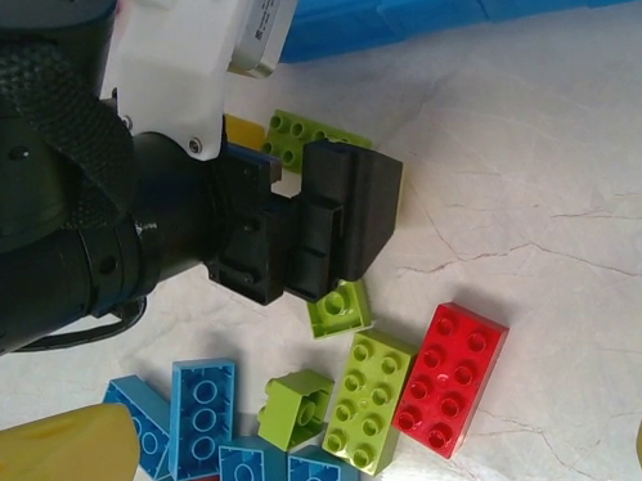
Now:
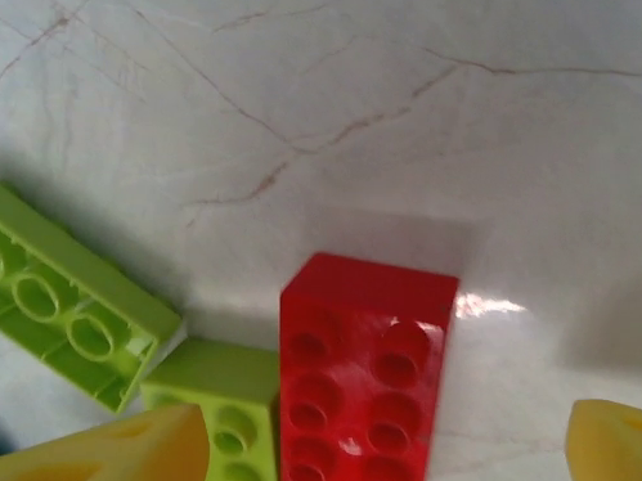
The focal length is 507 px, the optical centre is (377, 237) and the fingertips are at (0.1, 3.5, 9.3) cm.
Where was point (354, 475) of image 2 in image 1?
[439, 396]
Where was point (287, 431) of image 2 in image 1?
[416, 368]
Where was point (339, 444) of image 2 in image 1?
[438, 378]
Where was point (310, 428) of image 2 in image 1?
[428, 368]
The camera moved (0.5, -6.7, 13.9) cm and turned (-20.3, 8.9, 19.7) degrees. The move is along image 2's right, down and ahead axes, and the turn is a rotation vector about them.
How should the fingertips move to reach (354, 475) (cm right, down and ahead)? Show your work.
Same point in image 1: (439, 396)
Lens distortion: small
Without the rotation = (439, 396) rotated by (20.3, -8.9, -19.7) degrees = (377, 199)
Parallax in y = 199 − 475 = -276 px
Pixels from centre = 199 − 237 = -38 px
Depth = (focal length × move down − pixels from centre × move ahead) / parallax = (507 × (-6.7) − (-38) × 13.9) / (-276) = (-3396.9 − (-528.2)) / (-276) = -2868.7 / (-276) = 10.4 cm
Right of the camera = (x − centre x) × depth / focal length = (354 − 377) × 10.4 / 507 = -0.5 cm
Down from the camera = (y − centre y) × depth / focal length = (475 − 237) × 10.4 / 507 = 4.9 cm
Offset = (right, down, depth) − fingertips = (-0.5, 4.9, 10.4) − (0.1, 3.5, 9.3) = (-0.6, 1.4, 1.1) cm
Between the fingers? maybe
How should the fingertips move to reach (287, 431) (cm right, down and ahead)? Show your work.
Same point in image 1: (416, 368)
Lens distortion: small
Without the rotation = (416, 368) rotated by (20.3, -8.9, -19.7) degrees = (348, 182)
Parallax in y = 182 − 431 = -249 px
Pixels from centre = 182 − 237 = -55 px
Depth = (focal length × move down − pixels from centre × move ahead) / parallax = (507 × (-6.7) − (-55) × 13.9) / (-249) = (-3396.9 − (-764.5)) / (-249) = -2632.4 / (-249) = 10.6 cm
Right of the camera = (x − centre x) × depth / focal length = (287 − 377) × 10.6 / 507 = -1.9 cm
Down from the camera = (y − centre y) × depth / focal length = (431 − 237) × 10.6 / 507 = 4.1 cm
Offset = (right, down, depth) − fingertips = (-1.9, 4.1, 10.6) − (0.1, 3.5, 9.3) = (-2.0, 0.6, 1.3) cm
Between the fingers? maybe
